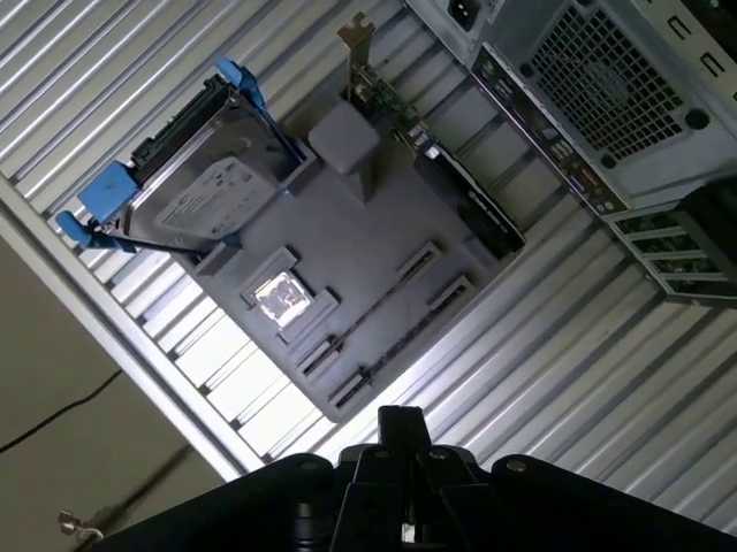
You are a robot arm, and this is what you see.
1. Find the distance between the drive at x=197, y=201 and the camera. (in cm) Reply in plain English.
Depth: 27.1 cm.
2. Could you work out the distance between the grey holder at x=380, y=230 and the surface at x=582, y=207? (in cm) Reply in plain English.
Around 16.7 cm.
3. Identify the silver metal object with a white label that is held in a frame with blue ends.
It is a computer hard drive in a caddy.
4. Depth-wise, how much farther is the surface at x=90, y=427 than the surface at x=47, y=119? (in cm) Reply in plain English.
It's 82.8 cm farther away.
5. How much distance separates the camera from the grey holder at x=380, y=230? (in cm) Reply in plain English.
Depth: 36.6 cm.
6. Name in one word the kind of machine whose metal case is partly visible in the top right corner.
Computer
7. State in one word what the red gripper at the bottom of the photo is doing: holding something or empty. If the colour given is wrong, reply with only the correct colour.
Black
